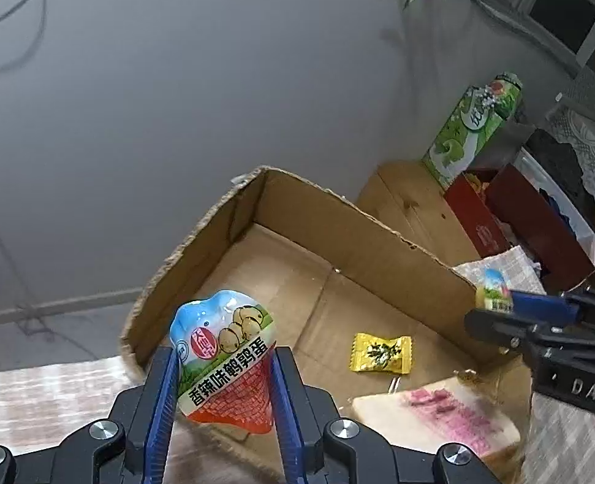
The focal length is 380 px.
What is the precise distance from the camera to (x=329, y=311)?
10.75 inches

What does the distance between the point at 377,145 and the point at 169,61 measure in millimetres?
483

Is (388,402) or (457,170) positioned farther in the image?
(457,170)

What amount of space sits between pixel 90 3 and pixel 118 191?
0.335 m

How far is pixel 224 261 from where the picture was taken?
26.8 cm

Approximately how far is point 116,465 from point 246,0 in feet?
1.635

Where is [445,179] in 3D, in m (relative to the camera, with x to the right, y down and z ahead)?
(0.357, -0.148, 0.843)

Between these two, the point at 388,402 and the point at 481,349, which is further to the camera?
the point at 481,349

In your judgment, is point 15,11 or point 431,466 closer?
point 431,466

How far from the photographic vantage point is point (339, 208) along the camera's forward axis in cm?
26.2

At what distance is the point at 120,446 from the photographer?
6.4 cm

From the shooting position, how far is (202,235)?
213 mm

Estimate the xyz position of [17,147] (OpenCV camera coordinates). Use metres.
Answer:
(-0.392, -0.145, 0.419)

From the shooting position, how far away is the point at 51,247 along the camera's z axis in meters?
0.612

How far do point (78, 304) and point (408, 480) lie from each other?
0.933 m

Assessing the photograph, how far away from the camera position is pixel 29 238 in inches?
22.27

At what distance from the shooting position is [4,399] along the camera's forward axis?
16.1 cm

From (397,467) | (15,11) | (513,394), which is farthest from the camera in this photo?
(15,11)

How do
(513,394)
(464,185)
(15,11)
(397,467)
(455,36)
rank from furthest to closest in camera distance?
(464,185), (455,36), (15,11), (513,394), (397,467)

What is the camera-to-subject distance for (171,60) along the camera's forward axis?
438 millimetres

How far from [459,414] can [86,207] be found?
62.6cm

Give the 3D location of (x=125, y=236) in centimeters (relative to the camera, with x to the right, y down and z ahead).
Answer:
(-33.6, -1.3, 68.9)

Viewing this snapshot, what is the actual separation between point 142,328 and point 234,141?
0.483 metres
